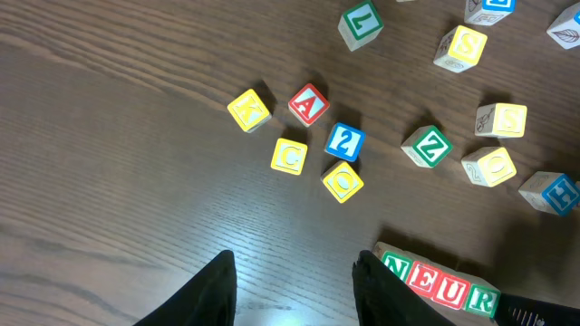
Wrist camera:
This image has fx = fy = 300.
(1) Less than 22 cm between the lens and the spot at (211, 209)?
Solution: No
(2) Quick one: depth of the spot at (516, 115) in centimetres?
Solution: 27.6 cm
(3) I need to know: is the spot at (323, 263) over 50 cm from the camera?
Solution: No
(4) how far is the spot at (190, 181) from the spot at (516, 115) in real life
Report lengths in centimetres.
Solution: 32.8 cm
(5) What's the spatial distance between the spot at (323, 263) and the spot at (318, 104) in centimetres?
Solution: 16.7 cm
